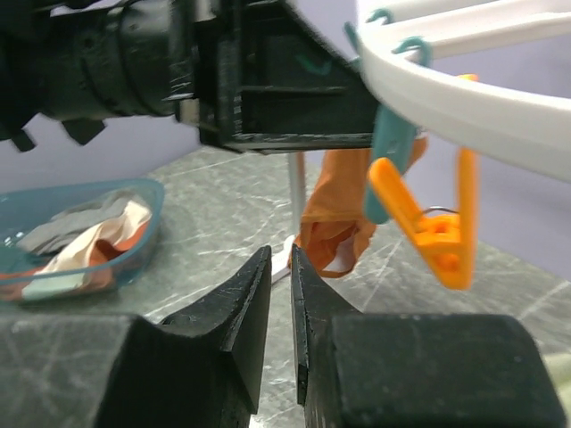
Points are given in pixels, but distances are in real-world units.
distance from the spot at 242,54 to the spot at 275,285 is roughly 42 cm
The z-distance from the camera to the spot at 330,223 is 34 cm.
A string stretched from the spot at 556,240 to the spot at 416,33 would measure 51 cm.
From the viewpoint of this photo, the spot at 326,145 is 16 cm away.
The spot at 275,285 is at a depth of 54 cm.
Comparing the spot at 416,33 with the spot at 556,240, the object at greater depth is the spot at 556,240.
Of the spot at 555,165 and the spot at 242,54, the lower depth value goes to the spot at 555,165.
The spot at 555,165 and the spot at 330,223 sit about 26 cm from each other.
